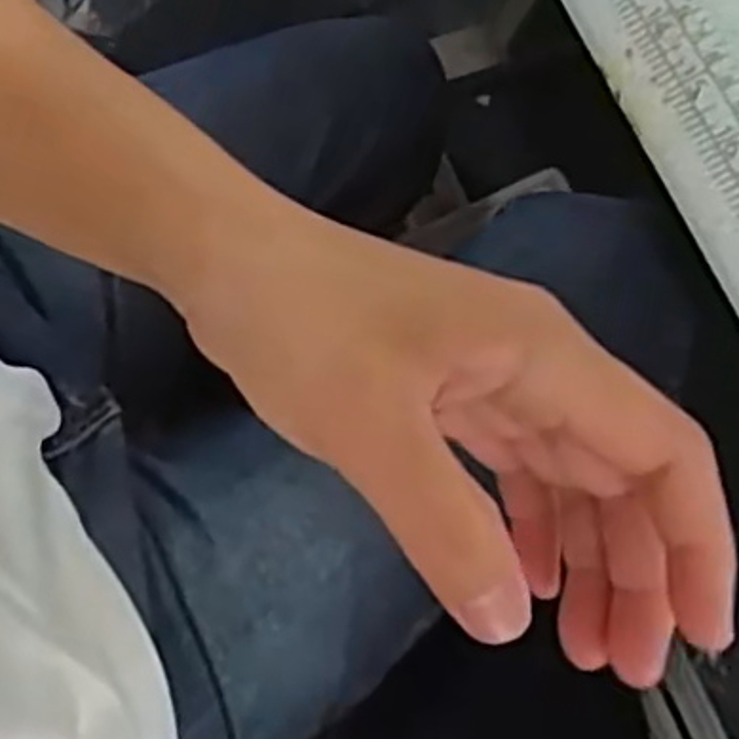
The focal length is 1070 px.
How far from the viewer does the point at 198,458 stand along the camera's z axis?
20.04 inches

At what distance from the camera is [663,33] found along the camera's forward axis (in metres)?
0.384

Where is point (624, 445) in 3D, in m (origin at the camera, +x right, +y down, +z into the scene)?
(0.055, 0.015, 0.250)

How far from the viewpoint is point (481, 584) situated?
0.237 m

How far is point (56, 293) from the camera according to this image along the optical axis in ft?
1.766

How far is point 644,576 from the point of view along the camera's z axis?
0.277 m

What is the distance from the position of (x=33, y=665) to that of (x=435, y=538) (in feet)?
0.708

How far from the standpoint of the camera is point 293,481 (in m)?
0.475

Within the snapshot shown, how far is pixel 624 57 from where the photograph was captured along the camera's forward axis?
1.287 feet

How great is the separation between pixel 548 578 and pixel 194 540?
201 millimetres

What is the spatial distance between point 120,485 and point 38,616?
8.2 centimetres

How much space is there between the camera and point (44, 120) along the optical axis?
0.265 m

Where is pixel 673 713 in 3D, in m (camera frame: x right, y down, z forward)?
(0.249, 0.277, 0.994)

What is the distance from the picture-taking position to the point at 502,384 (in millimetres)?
247

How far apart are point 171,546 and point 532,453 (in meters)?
0.219

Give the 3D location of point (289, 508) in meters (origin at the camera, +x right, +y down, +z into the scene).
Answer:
(-0.035, 0.056, 0.468)
